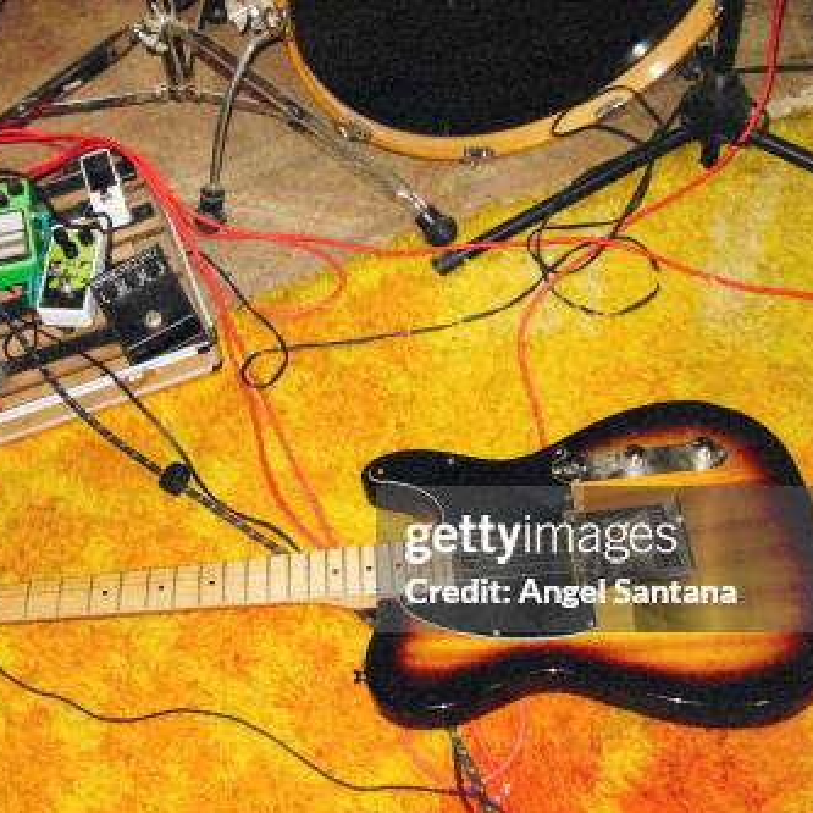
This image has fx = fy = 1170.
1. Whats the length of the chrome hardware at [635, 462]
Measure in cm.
roughly 16.5cm
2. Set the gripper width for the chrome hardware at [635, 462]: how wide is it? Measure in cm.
roughly 2.7cm
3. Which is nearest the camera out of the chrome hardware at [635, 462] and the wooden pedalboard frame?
the chrome hardware
